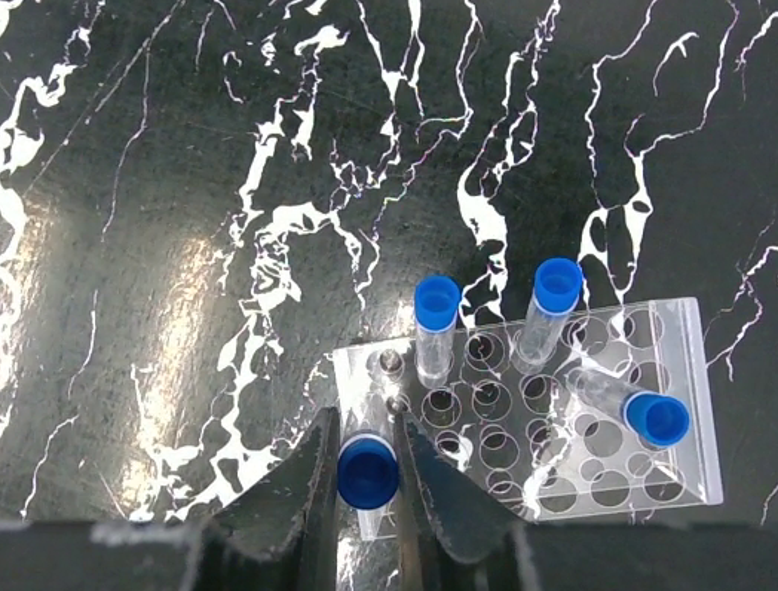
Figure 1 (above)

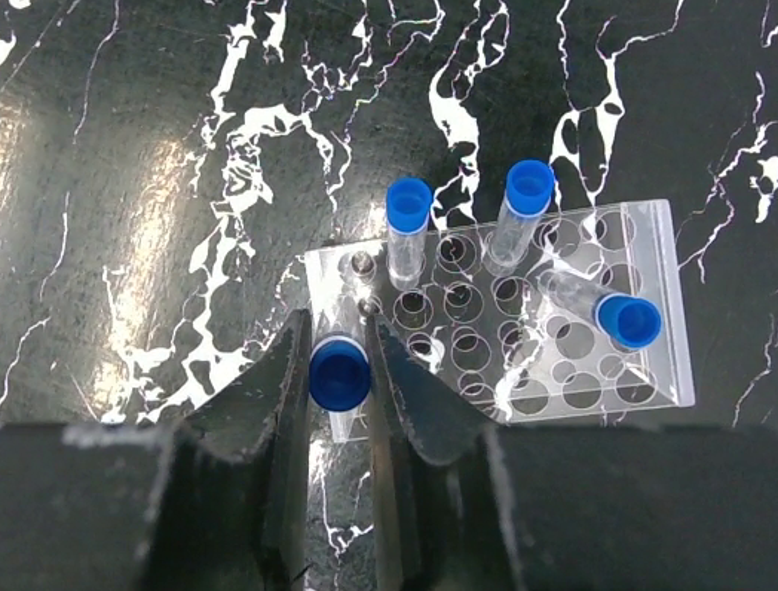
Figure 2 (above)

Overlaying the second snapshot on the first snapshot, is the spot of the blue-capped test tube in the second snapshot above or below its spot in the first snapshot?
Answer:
above
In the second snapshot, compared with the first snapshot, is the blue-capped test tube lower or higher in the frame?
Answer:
higher
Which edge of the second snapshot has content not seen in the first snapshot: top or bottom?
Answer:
bottom
